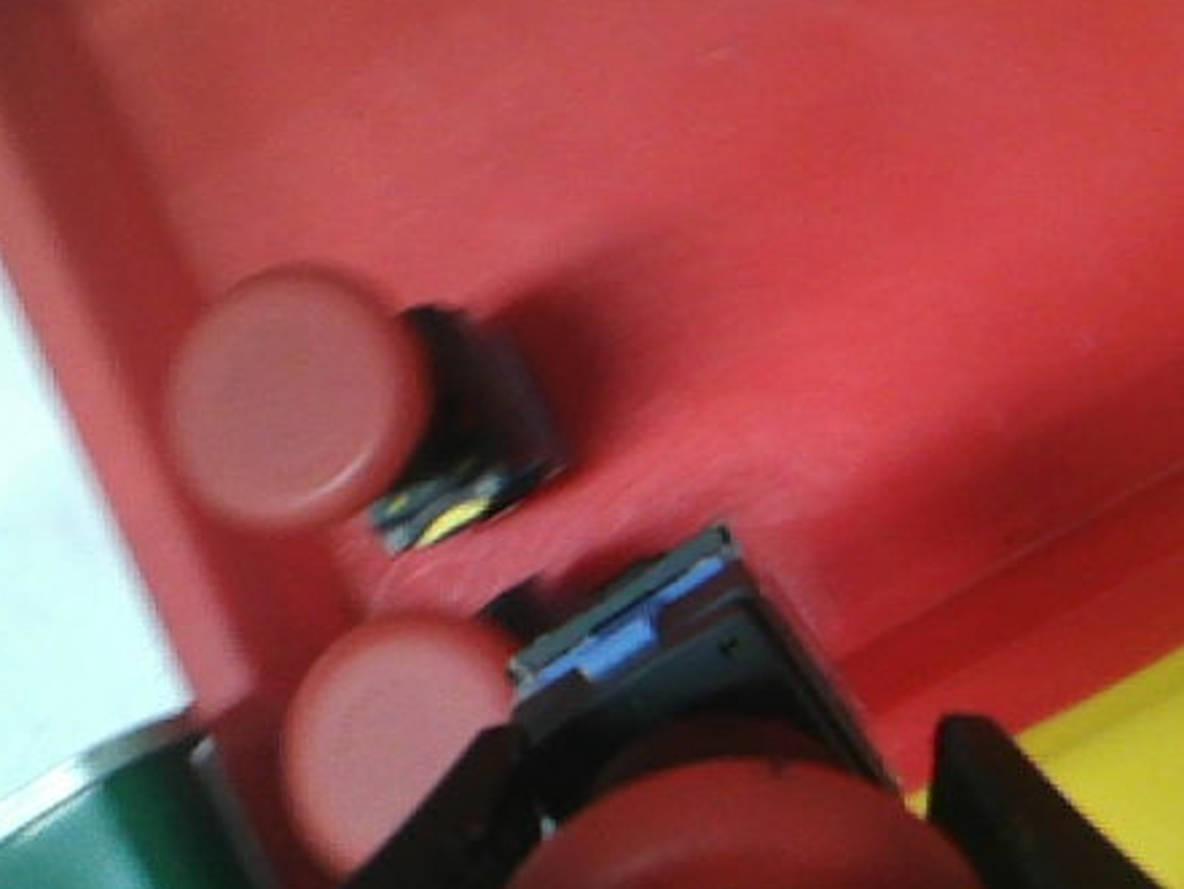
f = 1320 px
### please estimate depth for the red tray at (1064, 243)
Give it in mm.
250 mm

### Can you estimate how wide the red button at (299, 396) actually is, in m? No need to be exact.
0.04 m

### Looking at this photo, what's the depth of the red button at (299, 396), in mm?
195 mm

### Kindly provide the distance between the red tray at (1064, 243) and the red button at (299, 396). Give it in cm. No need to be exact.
14 cm

